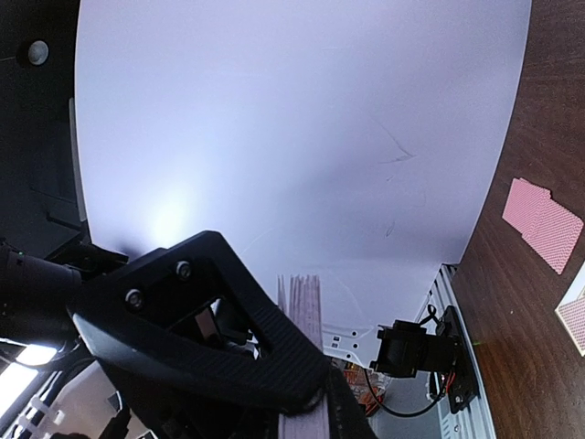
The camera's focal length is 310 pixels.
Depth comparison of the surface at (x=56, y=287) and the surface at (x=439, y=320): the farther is the surface at (x=439, y=320).
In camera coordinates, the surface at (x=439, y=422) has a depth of 40.2 cm.
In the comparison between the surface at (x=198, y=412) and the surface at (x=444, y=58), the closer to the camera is the surface at (x=198, y=412).
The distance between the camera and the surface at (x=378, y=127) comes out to 52.3 cm.
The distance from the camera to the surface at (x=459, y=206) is 55.0 cm.
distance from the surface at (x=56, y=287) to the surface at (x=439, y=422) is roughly 55.0 cm
